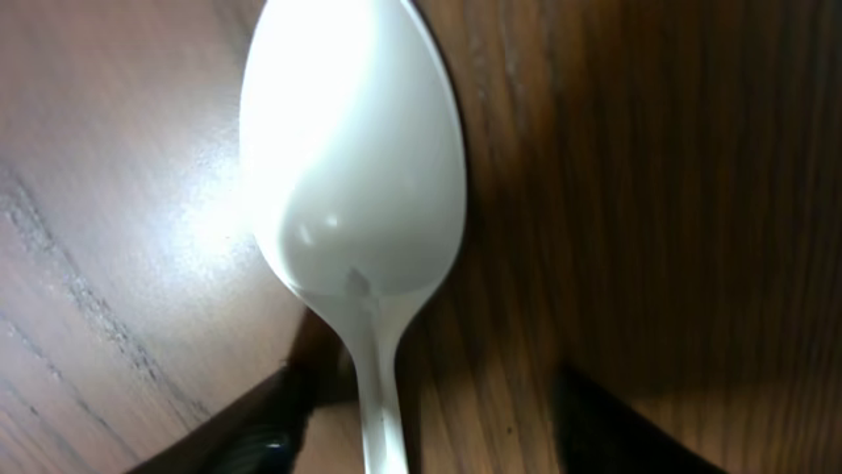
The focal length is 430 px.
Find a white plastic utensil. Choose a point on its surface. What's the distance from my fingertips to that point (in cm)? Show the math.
Where the fingertips would meet: pixel (419, 389), depth ≈ 9.5 cm
White plastic utensil: pixel (351, 153), depth ≈ 7.1 cm
Ahead = object depth − fingertip depth = 7.1 − 9.5 = -2.4 cm
Right of the fingertips ≈ -1.1 cm
Down from the fingertips ≈ -4.8 cm
Total distance = √(ahead² + right² + down²) = √((-2.4)² + (-1.1)² + (-4.8)²) = 5.5 cm
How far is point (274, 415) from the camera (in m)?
0.08
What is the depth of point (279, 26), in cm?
6.4
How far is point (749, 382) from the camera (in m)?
0.10
